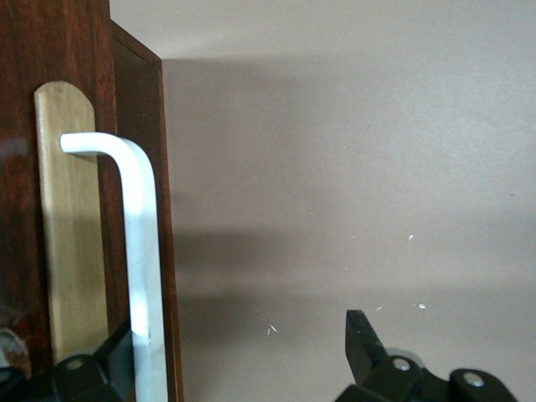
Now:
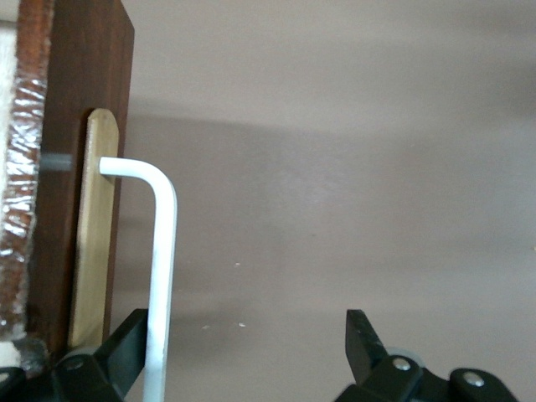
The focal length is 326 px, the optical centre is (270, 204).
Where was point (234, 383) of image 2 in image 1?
hidden
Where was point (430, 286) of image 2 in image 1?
out of view
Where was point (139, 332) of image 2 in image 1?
on the gripper
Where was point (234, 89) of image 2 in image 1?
[390, 22]
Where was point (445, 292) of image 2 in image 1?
out of view
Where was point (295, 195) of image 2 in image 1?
[482, 146]
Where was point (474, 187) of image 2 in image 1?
out of view
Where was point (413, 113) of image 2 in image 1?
out of view
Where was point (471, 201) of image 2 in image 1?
out of view
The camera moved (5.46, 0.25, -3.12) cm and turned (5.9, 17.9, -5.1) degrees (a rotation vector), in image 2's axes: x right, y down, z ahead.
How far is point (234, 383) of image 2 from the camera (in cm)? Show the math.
Match in image 1: hidden, so can't triangulate
Depth ≈ 29.2 cm
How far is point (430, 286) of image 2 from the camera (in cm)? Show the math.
Match in image 1: out of view, so can't triangulate
Depth ≈ 32.1 cm
